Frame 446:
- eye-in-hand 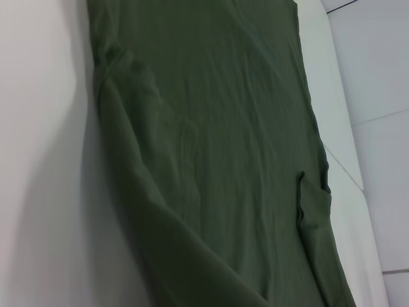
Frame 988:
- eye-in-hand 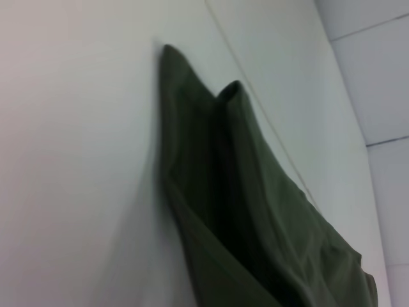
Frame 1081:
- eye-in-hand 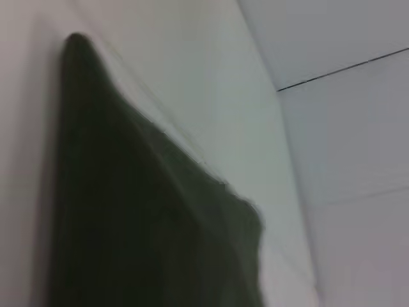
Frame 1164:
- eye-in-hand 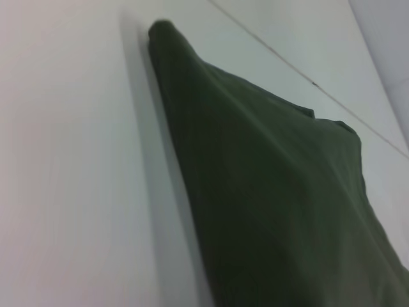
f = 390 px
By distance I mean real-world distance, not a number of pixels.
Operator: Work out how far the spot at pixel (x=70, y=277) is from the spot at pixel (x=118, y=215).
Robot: About 0.04 m, straight-line.
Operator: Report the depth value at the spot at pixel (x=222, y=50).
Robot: Estimated at 0.36 m.
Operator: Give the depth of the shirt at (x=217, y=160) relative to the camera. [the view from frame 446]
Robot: The depth is 0.34 m.
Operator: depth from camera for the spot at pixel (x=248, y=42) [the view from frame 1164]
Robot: I'd say 0.42 m.
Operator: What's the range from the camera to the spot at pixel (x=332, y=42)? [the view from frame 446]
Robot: Depth: 1.11 m.
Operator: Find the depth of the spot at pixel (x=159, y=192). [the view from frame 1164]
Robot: That's 0.22 m.
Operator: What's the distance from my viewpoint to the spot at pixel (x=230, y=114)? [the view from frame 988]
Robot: The camera is 0.26 m from the spot at pixel (x=230, y=114).
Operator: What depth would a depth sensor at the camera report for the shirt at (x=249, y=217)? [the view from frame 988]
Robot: About 0.25 m.
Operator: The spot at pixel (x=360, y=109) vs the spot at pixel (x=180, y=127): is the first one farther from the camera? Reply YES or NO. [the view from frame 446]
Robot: YES
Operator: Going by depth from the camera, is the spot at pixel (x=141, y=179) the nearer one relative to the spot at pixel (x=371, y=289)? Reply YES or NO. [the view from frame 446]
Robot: YES
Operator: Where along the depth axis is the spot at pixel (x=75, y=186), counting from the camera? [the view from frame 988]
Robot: Depth: 0.16 m.
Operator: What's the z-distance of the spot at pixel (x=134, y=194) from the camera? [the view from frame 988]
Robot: Somewhere near 0.19 m.
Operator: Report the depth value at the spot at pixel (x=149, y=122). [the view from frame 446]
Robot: That's 0.26 m.
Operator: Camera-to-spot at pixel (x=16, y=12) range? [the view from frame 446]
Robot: The camera is 0.20 m from the spot at pixel (x=16, y=12).
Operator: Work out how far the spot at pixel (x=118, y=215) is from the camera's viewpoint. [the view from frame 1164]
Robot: That's 0.20 m.
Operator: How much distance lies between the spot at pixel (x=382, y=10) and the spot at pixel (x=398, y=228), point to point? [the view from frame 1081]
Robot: That's roughly 0.51 m.
